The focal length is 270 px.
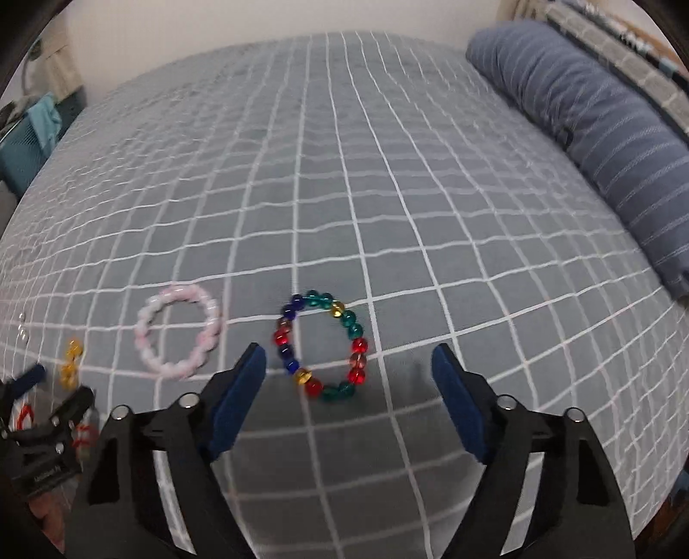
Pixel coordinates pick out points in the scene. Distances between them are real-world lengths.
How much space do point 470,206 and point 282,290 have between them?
19.7 cm

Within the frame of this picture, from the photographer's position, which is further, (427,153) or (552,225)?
(427,153)

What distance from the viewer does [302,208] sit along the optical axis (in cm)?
22.3

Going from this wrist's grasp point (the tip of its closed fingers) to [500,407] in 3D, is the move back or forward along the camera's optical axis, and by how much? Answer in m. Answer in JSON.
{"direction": "back", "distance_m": 0.062}

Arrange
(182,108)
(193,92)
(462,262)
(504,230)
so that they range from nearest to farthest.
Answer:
1. (462,262)
2. (504,230)
3. (182,108)
4. (193,92)

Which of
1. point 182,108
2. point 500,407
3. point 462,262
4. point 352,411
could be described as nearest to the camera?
point 500,407

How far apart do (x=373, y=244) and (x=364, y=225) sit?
23 millimetres

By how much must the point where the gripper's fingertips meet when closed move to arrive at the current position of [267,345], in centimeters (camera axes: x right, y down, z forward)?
(-5.3, 0.3, 2.5)

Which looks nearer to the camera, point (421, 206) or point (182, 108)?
point (421, 206)

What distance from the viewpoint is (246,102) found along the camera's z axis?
378mm

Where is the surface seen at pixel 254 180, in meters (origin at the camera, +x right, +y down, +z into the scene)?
(-0.099, -0.103, 0.246)

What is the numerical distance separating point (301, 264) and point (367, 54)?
68.4 centimetres

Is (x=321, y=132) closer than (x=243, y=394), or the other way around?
(x=243, y=394)

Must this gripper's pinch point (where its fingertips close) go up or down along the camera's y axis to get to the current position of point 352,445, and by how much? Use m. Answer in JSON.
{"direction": "down", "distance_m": 0.053}

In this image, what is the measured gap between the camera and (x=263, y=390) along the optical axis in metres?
0.139

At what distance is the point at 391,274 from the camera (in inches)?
7.37

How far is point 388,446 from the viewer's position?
125mm

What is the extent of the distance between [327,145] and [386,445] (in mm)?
307

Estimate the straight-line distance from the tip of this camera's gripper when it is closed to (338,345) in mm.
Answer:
30

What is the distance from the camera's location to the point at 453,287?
0.601ft

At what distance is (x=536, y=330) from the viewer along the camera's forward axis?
0.538ft

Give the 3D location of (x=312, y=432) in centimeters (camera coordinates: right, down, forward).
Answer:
(-2.1, 8.3, 12.7)

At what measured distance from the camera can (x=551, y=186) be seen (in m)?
0.287

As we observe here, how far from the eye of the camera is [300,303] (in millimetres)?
170

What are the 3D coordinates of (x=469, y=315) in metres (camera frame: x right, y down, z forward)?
(0.082, 0.024, 0.171)

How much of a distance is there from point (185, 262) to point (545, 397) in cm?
29.4

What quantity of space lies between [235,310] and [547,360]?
22.7 cm
